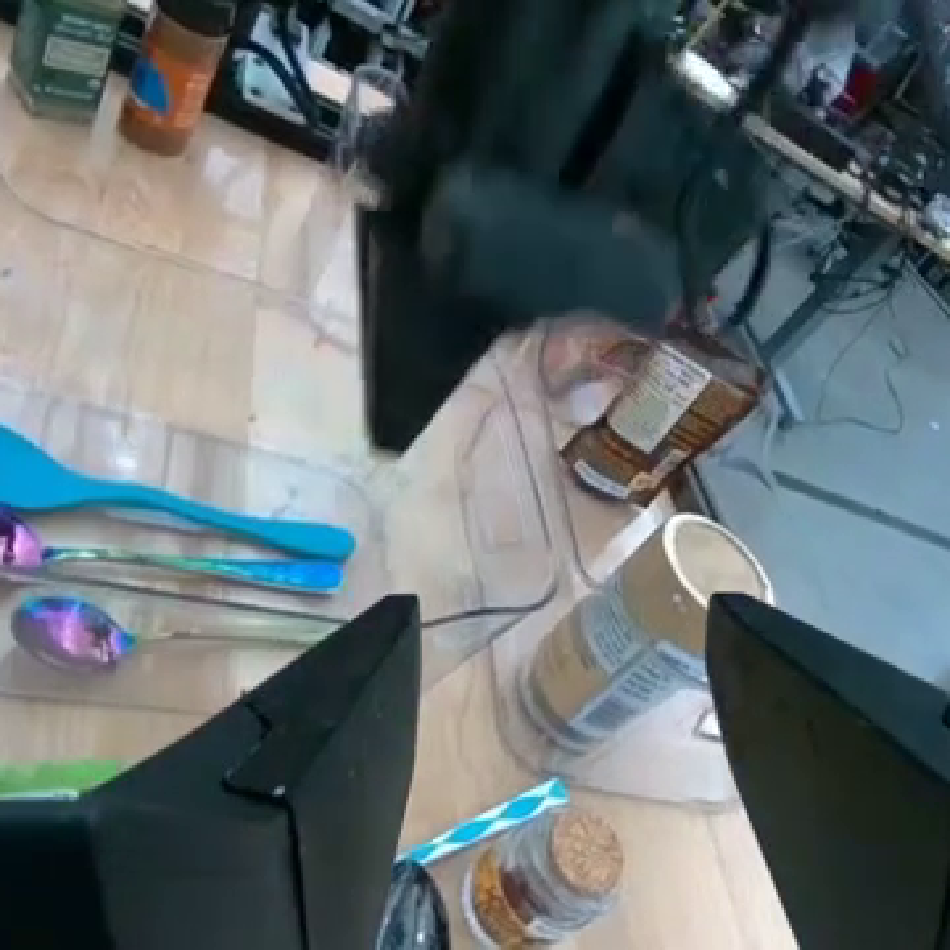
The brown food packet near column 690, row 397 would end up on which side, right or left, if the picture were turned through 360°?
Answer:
right
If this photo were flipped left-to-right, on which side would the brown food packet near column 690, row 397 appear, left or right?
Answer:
left
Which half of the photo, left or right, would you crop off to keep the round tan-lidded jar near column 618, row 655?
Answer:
left
